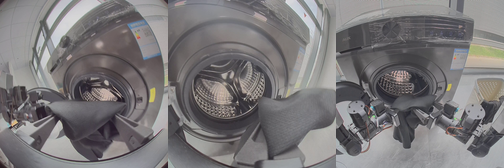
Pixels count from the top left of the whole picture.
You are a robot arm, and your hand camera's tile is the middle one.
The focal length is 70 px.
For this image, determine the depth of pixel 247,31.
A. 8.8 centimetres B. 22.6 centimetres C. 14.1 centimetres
C
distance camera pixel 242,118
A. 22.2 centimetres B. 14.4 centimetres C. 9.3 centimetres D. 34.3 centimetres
D
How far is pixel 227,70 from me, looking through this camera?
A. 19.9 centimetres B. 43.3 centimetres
B
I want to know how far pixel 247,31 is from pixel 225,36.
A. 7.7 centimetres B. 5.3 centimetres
B
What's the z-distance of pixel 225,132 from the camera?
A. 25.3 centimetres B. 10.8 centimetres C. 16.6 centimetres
A
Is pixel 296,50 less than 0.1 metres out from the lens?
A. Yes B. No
B
